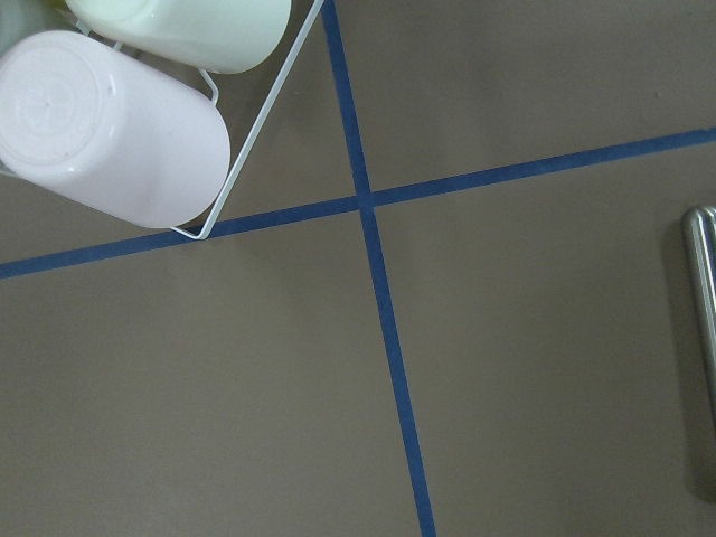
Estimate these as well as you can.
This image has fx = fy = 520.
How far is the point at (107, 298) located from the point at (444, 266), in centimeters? Somewhere around 22.8 cm.
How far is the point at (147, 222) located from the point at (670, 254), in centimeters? Somewhere around 32.8 cm.
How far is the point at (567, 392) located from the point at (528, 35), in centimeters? Somewhere around 24.1 cm.
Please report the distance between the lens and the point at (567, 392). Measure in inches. It's roughly 13.9 in from the lens.
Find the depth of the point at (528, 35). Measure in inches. It's roughly 13.6 in from the lens.
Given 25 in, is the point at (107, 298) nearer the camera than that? yes
